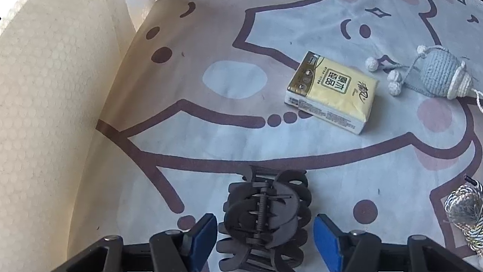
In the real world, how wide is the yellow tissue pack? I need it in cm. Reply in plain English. Edge to edge, the yellow tissue pack spans 7.2cm.
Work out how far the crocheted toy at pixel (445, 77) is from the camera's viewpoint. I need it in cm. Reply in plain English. Along the camera's viewing axis, the crocheted toy at pixel (445, 77) is 22.8cm out.
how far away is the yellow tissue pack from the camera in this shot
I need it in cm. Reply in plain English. Looking through the camera, the yellow tissue pack is about 22.8cm away.
